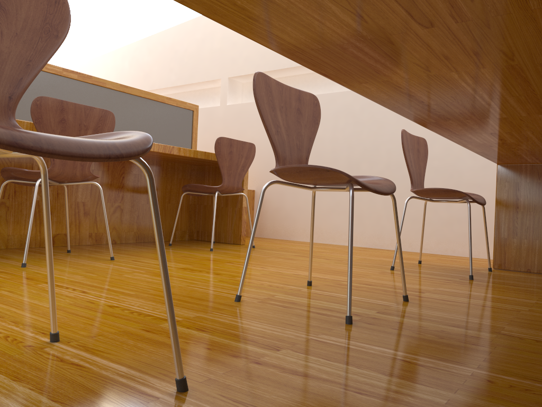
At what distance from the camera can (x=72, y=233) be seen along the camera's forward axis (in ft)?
8.96

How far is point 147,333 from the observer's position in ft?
3.32

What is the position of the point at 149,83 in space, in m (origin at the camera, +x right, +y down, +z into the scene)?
(-1.31, -1.29, 5.07)

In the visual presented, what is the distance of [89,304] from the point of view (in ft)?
4.10

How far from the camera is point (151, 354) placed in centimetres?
87

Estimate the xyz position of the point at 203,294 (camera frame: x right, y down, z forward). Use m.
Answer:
(-0.21, 0.28, 1.46)

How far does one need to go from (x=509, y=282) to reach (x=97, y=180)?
2.29 m

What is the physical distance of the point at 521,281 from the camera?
2.08 metres

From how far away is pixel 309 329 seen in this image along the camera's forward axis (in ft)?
3.61

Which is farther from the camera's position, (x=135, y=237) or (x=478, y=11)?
(x=135, y=237)

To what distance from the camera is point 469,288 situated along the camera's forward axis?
181 cm

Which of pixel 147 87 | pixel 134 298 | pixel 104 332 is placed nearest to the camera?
pixel 104 332

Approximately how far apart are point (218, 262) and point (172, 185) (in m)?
1.23

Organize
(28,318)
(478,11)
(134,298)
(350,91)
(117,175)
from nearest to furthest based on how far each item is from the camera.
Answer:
1. (478,11)
2. (28,318)
3. (134,298)
4. (117,175)
5. (350,91)

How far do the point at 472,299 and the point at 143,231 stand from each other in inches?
86.5

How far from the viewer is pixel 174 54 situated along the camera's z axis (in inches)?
191

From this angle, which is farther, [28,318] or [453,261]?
[453,261]

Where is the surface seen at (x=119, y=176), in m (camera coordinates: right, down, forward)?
(-0.96, -0.17, 2.98)

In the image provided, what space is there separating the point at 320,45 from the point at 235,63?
12.3ft

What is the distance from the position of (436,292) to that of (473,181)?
168 cm

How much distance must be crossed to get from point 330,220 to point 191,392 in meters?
3.09

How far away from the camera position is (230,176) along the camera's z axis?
2.93m

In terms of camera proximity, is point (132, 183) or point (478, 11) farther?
point (132, 183)
